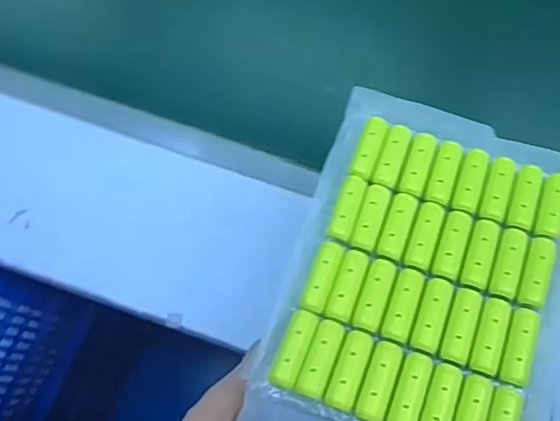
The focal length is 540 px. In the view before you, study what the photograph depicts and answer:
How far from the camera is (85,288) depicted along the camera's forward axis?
871mm

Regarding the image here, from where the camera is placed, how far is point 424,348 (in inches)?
22.11

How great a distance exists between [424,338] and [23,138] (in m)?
0.72

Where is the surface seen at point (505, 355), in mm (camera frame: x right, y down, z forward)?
(235, 149, 539)

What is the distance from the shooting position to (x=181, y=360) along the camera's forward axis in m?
1.70

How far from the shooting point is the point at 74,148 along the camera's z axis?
95.8cm

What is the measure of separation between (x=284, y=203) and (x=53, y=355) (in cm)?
60.1

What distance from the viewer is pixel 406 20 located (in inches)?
41.39

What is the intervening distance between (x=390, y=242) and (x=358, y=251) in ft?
0.12

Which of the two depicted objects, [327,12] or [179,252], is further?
[327,12]

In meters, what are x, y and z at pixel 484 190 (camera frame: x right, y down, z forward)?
(0.240, -0.023, 0.594)

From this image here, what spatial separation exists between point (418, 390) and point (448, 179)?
23.0 centimetres

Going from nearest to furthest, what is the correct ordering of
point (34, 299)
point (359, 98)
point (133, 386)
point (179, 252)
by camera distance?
point (359, 98)
point (179, 252)
point (34, 299)
point (133, 386)

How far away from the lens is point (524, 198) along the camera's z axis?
578 millimetres

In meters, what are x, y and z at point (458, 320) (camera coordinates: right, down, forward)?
(0.191, 0.115, 0.555)

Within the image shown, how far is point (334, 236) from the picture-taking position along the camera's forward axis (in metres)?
0.61

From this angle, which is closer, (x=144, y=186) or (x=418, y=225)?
(x=418, y=225)

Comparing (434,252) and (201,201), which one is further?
(201,201)

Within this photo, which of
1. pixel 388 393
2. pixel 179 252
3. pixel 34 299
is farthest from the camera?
pixel 34 299

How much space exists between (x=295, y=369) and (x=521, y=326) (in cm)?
23.7

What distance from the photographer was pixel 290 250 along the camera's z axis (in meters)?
0.86

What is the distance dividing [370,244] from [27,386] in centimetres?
83.3

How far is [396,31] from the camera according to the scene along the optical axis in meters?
1.06
